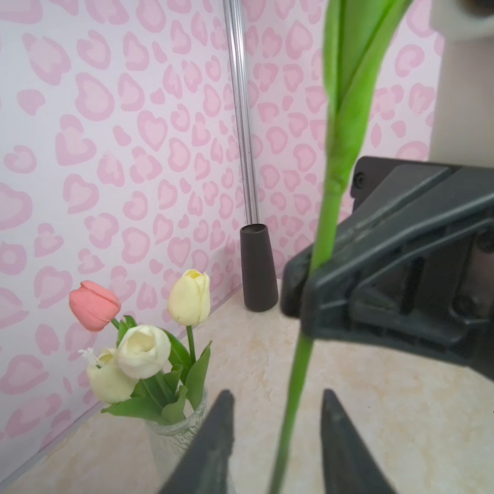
Q1. How far are the gripper fingertips from the pink tulip? (in centimetres) A rough figure will do. Answer in JSON.
A1. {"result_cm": 25}

